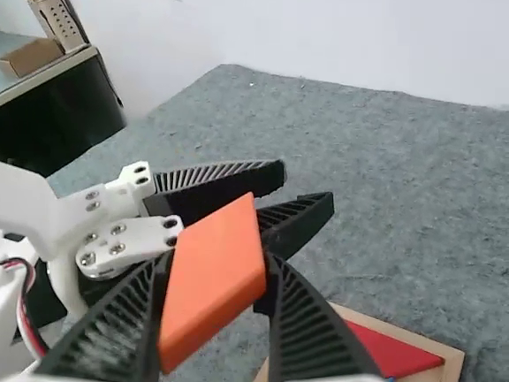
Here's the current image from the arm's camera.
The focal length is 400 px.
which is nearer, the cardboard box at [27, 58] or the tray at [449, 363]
Looking at the cardboard box at [27, 58] and the tray at [449, 363], what sits nearer the lens is the tray.
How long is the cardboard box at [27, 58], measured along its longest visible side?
The longest side of the cardboard box at [27, 58] is approximately 20.2 centimetres.
